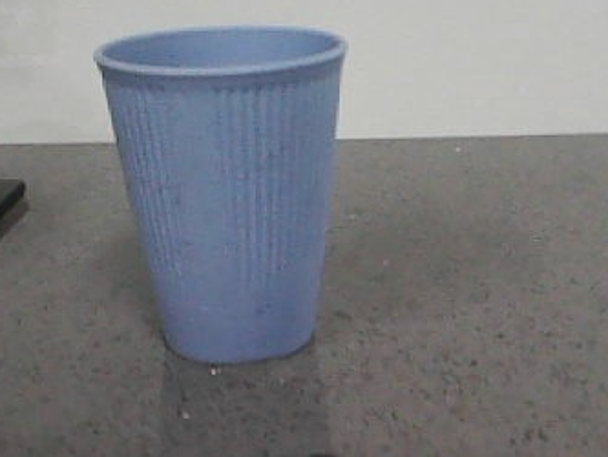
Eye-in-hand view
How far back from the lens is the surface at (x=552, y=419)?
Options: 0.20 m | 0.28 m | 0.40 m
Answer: 0.28 m
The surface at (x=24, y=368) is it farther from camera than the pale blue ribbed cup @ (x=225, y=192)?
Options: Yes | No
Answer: Yes
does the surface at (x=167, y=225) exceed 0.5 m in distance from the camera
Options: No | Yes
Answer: No
